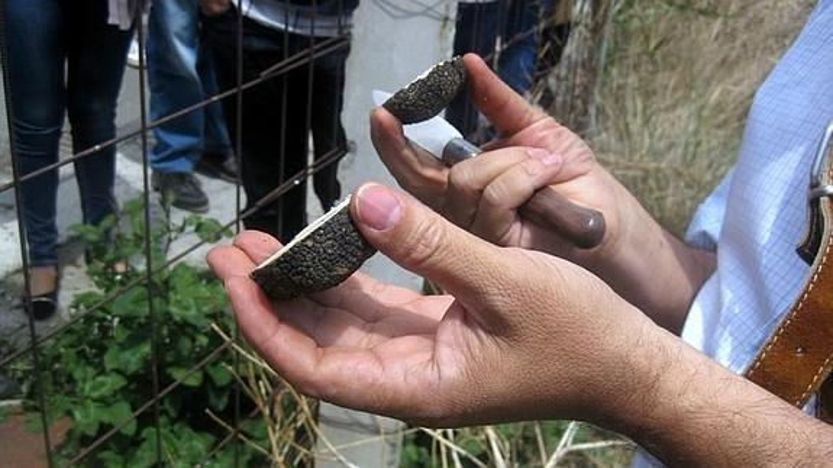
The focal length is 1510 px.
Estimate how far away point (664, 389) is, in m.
2.062
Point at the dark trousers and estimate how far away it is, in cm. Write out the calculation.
Location: (281, 119)
Edges: (264, 26), (299, 229)
Size in pixels = √((299 − 264)² + (229 − 26)²) = 206 px
Real size ≈ 53.3 cm
Depth = focal length × real size ÷ size in pixels = 1510 × 53.3 ÷ 206 = 390.7 cm
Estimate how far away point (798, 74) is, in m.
2.358
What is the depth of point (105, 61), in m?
3.918
